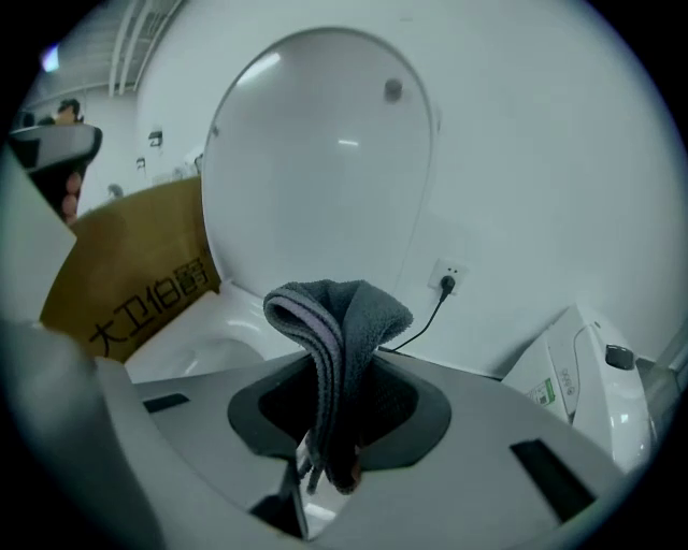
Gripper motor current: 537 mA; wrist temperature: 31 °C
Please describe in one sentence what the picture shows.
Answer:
The picture shows a fisheye view of a gripper holding a folded grey cloth in front of a white toilet with its lid raised, beside a brown cardboard panel bearing Chinese characters.
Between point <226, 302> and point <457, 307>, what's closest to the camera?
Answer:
point <226, 302>
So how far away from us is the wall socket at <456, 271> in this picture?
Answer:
346 millimeters
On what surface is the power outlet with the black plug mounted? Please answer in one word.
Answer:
Wall
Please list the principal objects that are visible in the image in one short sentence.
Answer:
The visible objects include a grey cloth, a white toilet, a brown cardboard panel, a power outlet with a black plug, and a white fixture on the right.
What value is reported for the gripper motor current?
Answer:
The gripper motor current is 537 mA.
